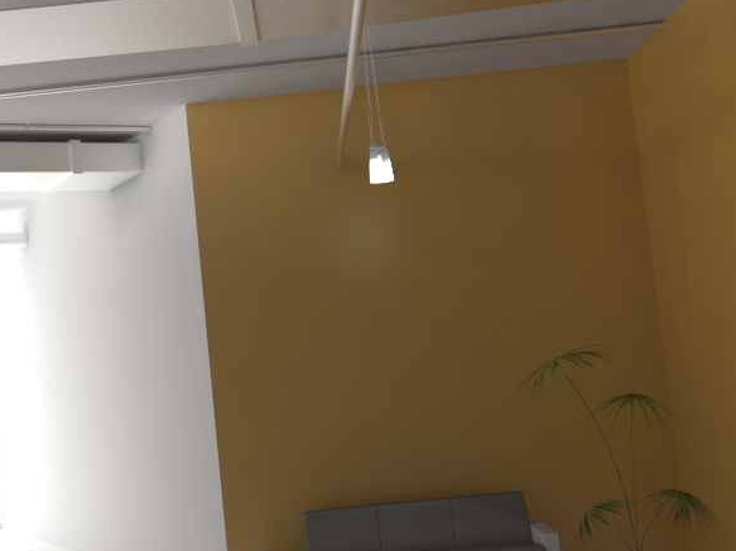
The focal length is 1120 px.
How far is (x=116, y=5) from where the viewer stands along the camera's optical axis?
5898mm

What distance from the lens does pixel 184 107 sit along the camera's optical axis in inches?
402

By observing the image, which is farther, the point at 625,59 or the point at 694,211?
the point at 625,59

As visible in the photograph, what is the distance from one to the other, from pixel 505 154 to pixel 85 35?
4891 mm

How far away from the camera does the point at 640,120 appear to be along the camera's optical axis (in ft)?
33.4

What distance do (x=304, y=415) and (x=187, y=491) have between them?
151cm

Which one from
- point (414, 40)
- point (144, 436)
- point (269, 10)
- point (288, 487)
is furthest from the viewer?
point (144, 436)

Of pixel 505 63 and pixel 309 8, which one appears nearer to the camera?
pixel 309 8

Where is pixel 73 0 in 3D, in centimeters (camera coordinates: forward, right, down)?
(579, -155, -145)

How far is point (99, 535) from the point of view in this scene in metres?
12.8

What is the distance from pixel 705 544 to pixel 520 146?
12.3ft

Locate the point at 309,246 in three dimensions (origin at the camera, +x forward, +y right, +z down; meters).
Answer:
(10.14, -0.53, -0.26)

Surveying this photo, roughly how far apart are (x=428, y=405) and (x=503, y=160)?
2.31m

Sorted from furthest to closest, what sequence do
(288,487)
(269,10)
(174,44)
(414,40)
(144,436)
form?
(144,436) → (288,487) → (414,40) → (174,44) → (269,10)

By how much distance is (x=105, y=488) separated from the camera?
1252 cm

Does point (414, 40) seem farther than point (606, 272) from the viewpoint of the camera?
No

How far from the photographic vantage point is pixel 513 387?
10.1 m

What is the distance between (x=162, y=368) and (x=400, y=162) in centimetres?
312

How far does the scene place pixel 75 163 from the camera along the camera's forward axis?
35.2 ft

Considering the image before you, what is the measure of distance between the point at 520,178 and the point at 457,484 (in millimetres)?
2811

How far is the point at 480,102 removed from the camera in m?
10.3

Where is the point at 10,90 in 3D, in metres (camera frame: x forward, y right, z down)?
(9.01, -2.94, -1.53)

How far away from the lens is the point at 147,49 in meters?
6.75
